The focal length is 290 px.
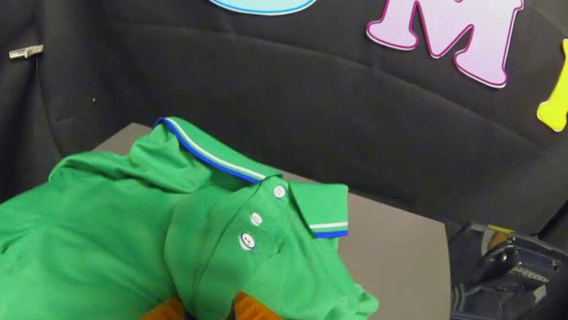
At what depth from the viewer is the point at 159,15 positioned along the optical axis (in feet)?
1.914

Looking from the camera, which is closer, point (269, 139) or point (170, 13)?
point (170, 13)

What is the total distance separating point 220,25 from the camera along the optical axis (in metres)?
0.600

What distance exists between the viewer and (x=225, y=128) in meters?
0.788

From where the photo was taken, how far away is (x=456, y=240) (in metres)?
0.859

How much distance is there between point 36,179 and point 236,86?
74.5 cm

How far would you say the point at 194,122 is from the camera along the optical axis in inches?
31.03

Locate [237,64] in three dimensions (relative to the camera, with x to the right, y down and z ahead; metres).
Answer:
(-0.103, -0.264, 0.662)

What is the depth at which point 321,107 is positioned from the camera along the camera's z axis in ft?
2.328

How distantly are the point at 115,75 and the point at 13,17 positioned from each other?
0.384m

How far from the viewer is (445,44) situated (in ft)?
1.796

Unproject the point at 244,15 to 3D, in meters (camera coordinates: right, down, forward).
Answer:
(-0.070, -0.371, 0.579)

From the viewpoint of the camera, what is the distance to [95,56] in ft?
2.175

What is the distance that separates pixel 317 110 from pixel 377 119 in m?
0.155

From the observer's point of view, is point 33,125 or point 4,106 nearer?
point 4,106

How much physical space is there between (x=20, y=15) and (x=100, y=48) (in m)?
0.279
